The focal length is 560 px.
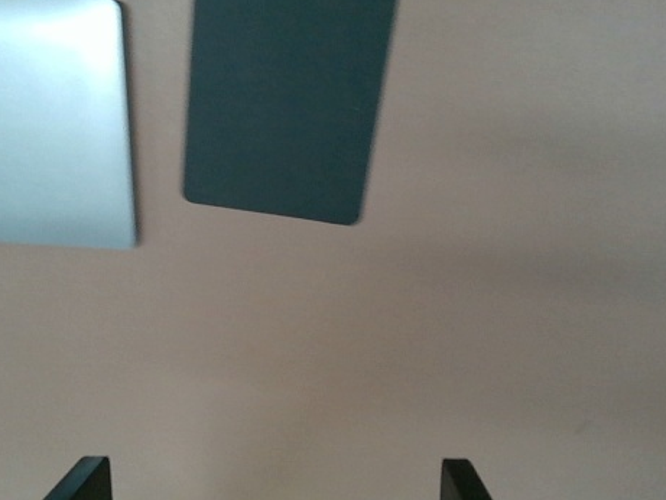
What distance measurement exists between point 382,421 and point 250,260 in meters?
0.218

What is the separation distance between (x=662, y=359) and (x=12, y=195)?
2.085 feet

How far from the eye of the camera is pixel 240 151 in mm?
493

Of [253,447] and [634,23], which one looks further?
[253,447]

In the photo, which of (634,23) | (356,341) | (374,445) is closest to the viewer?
(634,23)

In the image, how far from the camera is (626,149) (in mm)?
490

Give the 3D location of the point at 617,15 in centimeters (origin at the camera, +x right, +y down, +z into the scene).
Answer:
(22.5, -18.5, 45.8)

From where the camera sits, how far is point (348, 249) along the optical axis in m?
0.520

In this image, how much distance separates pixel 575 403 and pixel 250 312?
1.117 ft

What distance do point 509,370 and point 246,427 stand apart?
0.276 metres

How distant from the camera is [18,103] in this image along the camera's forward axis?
47.4 centimetres

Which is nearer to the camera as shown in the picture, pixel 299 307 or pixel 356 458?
pixel 299 307

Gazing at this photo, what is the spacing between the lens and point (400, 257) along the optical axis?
0.522 meters

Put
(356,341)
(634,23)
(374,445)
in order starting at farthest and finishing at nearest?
(374,445) → (356,341) → (634,23)

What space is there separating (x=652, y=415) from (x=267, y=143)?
46.8cm

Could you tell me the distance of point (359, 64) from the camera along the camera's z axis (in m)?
0.469

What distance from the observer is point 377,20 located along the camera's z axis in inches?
18.05

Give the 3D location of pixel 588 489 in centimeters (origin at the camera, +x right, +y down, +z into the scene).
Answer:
(27.6, 25.8, 60.0)

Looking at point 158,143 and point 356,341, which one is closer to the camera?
point 158,143

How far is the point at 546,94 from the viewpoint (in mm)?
477

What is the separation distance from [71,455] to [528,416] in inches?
19.50

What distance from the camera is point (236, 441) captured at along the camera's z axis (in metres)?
0.589

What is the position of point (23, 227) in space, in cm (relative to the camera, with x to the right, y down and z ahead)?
(-28.9, -2.1, 51.0)
